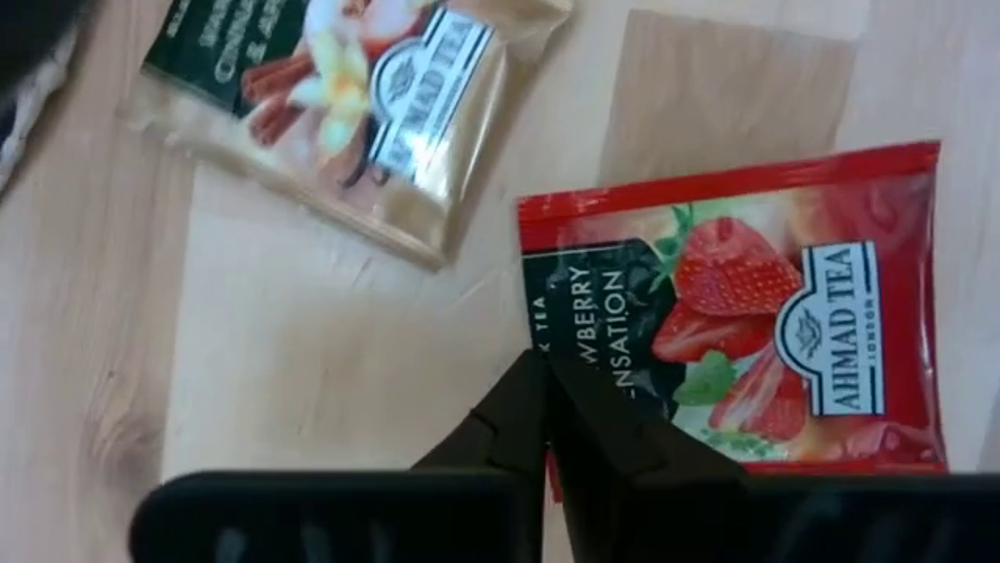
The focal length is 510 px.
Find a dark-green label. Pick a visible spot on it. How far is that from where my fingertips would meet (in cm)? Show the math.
Where the fingertips would meet: pixel (549, 375), depth ≈ 11.0 cm
Dark-green label: pixel (599, 310), depth ≈ 9.4 cm
Forward = object depth − fingertip depth = 9.4 − 11.0 = -1.6 cm
Right of the fingertips ≈ 0.8 cm
Down from the fingertips ≈ -1.5 cm
Total distance = √(forward² + right² + down²) = √((-1.6)² + 0.8² + (-1.5)²) = 2.3 cm
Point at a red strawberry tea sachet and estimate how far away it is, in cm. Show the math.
Location: (727, 283)
Opposite edges: (531, 317), (932, 307)
Apparent size = √((932 − 531)² + (317 − 307)²) = 401 px
Physical size ≈ 7.0 cm
Distance = focal length × physical size / apparent size = 510 × 7.0 / 401 = 8.9 cm
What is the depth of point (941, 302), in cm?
8.9
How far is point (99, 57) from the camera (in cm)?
9.4
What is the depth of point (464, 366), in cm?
9.9
